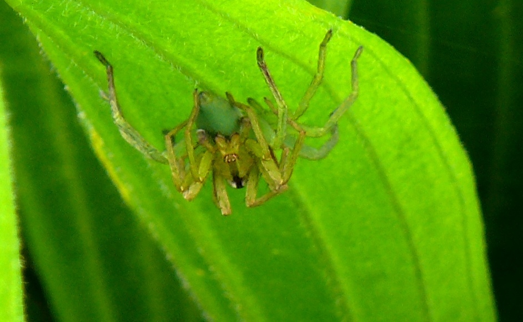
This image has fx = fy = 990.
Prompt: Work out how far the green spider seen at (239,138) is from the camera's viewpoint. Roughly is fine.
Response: 5 inches

